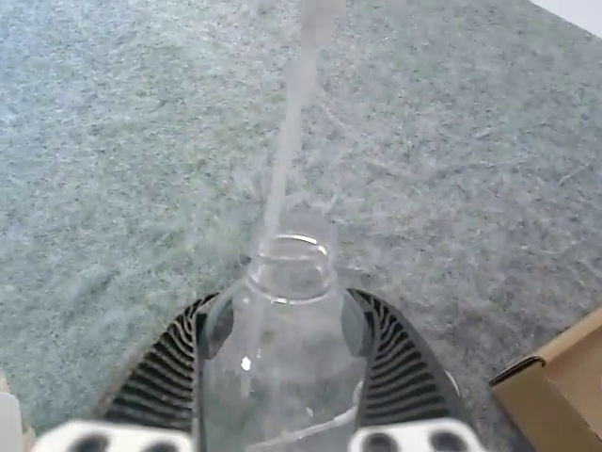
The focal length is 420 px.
Measured in 3D, the distance from pixel (461, 276) to pixel (97, 379) is 189 mm.
The vector from pixel (459, 426) to pixel (377, 395) has a length of 19 mm.
Between pixel (97, 379) and pixel (466, 431), the object deeper in the scene is pixel (97, 379).
The direct distance between pixel (456, 275) and pixel (466, 431) works out to 165 mm.
Pixel (456, 275) has a depth from the camera of 231 mm.
